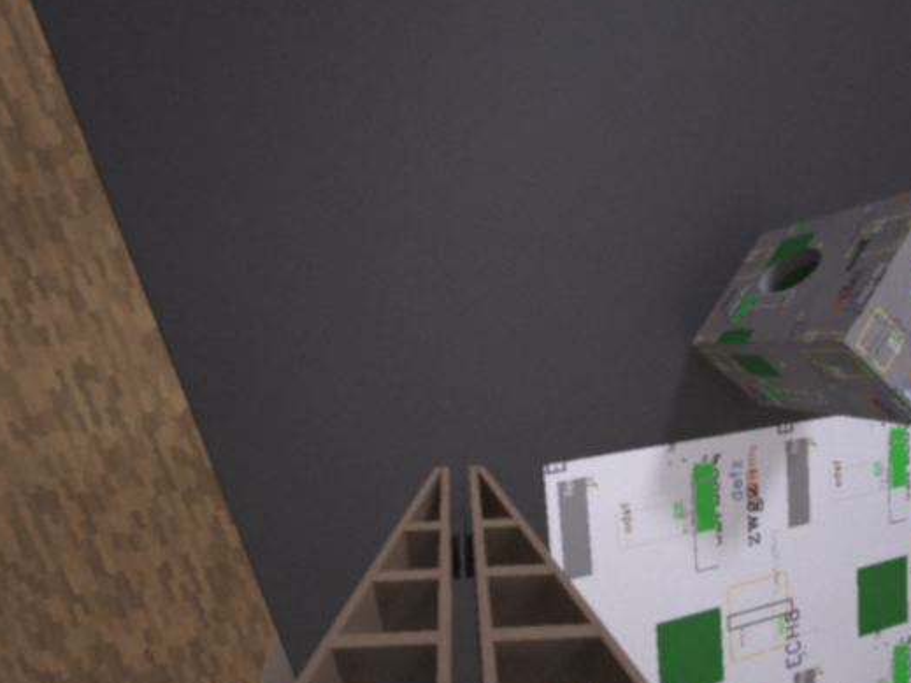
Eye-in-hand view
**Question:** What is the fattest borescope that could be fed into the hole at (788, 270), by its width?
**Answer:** 3 centimetres

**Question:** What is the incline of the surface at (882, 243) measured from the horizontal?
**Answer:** 90°

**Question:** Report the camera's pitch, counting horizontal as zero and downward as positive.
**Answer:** 78°

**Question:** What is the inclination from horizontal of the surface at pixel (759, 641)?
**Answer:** 0°

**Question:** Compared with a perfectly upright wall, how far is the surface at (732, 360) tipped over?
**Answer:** 0°

